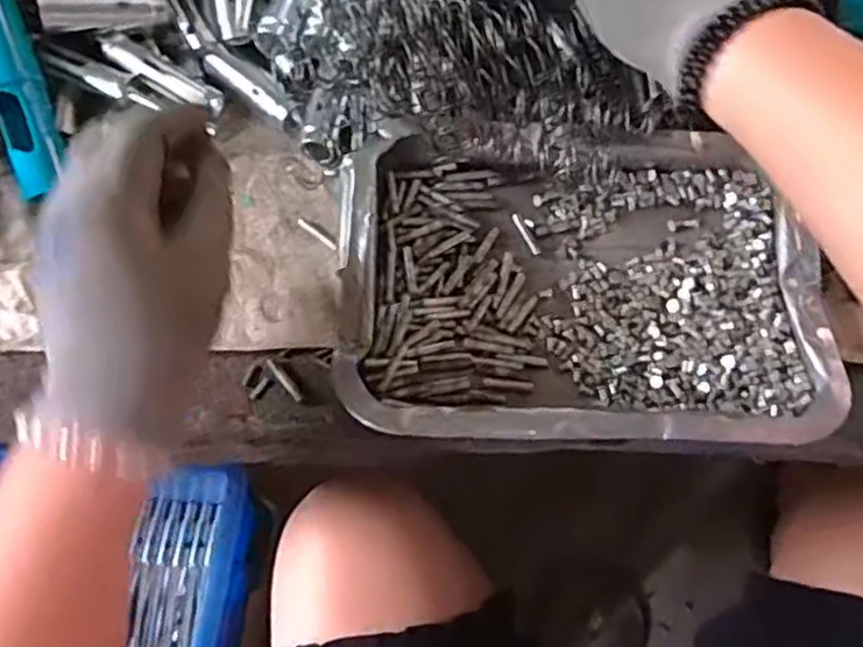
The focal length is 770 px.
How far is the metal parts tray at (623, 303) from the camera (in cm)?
41.0
